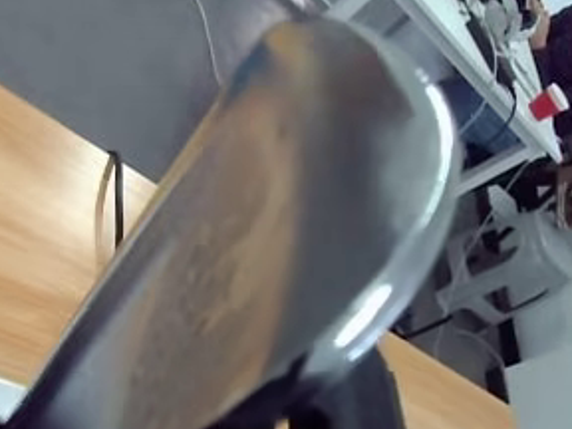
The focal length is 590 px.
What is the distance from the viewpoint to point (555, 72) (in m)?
2.352

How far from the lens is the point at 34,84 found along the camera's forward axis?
5.013 feet

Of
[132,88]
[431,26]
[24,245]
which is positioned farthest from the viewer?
[132,88]

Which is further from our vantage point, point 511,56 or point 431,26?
point 511,56

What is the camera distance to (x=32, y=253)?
0.429 metres

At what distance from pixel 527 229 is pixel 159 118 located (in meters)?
1.539

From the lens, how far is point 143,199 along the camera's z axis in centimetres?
53.6

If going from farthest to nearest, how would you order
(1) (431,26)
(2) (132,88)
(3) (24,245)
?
(2) (132,88) > (1) (431,26) > (3) (24,245)

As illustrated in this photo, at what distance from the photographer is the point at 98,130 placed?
161.1 centimetres

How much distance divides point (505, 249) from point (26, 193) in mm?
2296

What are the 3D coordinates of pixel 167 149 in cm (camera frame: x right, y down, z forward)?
(-34.8, -18.7, 177.3)

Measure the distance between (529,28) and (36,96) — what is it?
136.6cm

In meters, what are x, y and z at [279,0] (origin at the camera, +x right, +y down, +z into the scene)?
(-0.033, -0.920, 2.745)

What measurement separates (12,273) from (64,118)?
123.1 centimetres

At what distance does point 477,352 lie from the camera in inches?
98.45

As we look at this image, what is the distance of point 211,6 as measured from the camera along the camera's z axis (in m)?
2.326

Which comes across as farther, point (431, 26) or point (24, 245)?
point (431, 26)

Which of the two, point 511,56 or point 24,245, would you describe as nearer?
point 24,245

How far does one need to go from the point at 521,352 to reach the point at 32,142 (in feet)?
8.283

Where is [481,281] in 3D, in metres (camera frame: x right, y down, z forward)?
(0.797, 0.273, 2.418)

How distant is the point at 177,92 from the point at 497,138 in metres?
1.094

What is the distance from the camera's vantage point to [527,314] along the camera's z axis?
2.677 meters

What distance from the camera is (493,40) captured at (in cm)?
173.4
